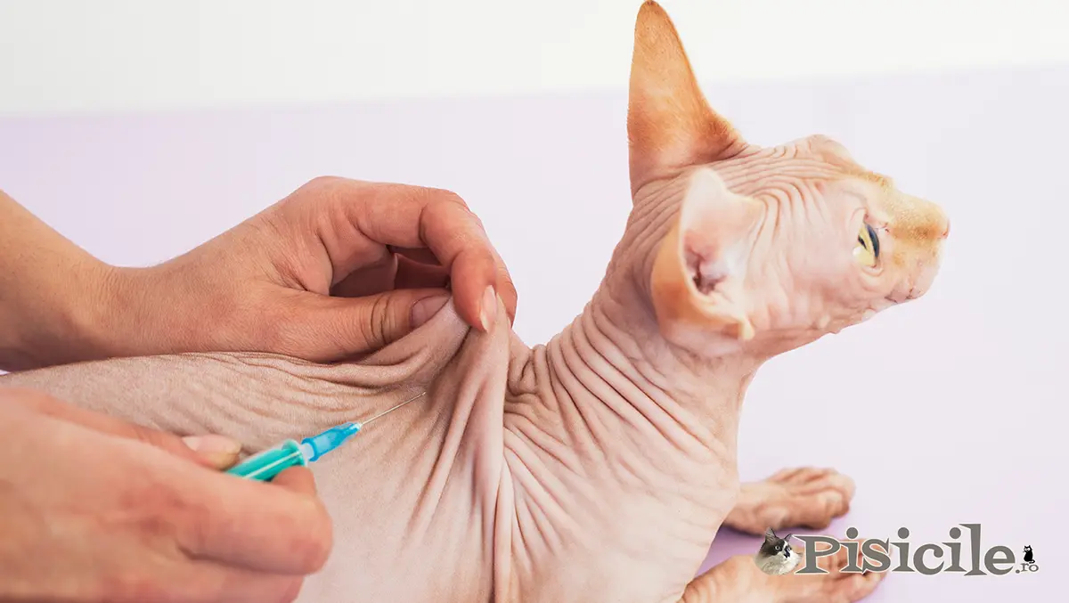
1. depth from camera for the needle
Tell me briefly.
54.8 centimetres.
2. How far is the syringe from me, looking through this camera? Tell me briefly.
50.3 centimetres or so.
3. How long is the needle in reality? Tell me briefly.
2.5 centimetres, roughly.
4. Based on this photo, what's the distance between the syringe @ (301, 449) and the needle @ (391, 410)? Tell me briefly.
Close to 5.2 centimetres.
